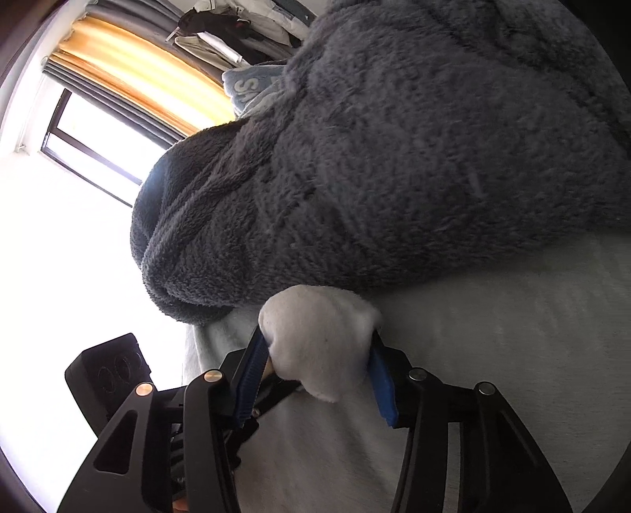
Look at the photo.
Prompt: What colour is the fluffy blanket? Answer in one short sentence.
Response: The fluffy blanket is dark grey.

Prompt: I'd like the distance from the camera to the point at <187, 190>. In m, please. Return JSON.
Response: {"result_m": 0.221}

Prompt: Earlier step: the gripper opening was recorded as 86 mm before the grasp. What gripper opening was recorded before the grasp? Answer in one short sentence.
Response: The recorded gripper opening was 86 mm.

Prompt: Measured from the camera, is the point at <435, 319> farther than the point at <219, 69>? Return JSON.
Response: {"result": false}

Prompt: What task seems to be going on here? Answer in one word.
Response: Tidying

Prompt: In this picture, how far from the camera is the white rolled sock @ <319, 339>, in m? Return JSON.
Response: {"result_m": 0.095}

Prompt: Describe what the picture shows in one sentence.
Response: A black gripper holds a small white bundle of fabric over a light grey surface, with a fluffy dark grey blanket behind it and a window with curtains in the background.

